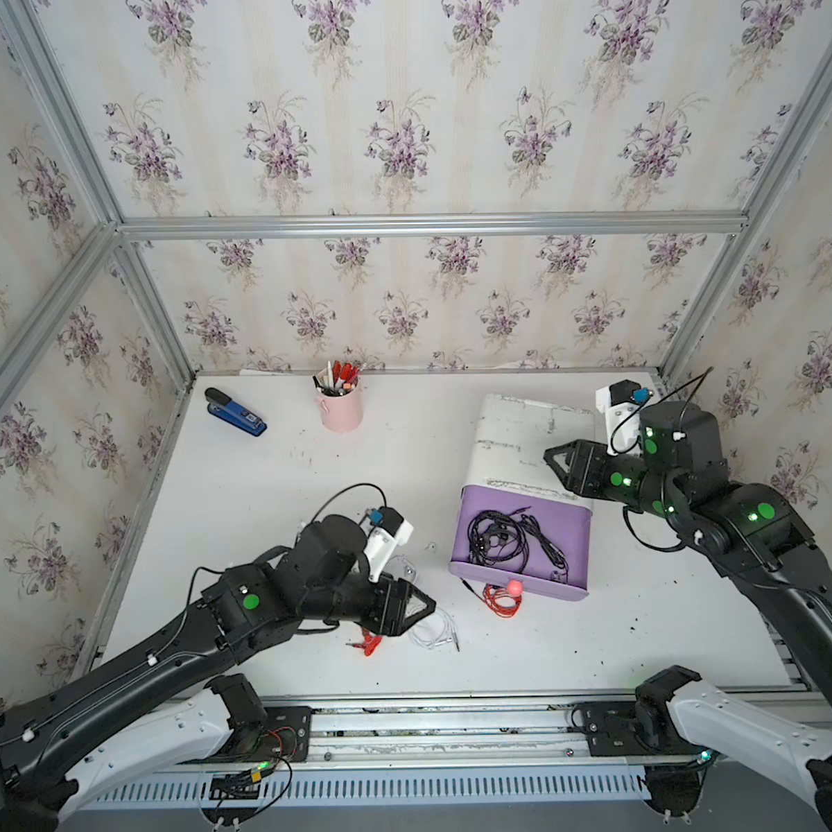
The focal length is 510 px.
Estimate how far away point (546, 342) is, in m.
1.220
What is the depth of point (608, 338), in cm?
121.4
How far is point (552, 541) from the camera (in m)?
0.771
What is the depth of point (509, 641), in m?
0.845
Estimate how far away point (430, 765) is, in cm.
73.6
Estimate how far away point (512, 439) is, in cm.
81.8
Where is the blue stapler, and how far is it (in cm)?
(221, 406), 111.8 cm
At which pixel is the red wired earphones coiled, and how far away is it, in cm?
(505, 601), 88.0 cm
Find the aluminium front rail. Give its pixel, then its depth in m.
(351, 730), 0.763 m
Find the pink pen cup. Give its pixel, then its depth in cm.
(339, 414), 112.3 cm
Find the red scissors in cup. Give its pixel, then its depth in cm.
(346, 372), 106.2 cm
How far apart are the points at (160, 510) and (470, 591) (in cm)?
61.9
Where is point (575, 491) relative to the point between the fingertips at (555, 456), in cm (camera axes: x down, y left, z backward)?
3.3, 0.6, 10.4
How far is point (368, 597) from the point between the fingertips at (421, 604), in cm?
11.1
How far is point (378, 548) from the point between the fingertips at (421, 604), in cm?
11.2
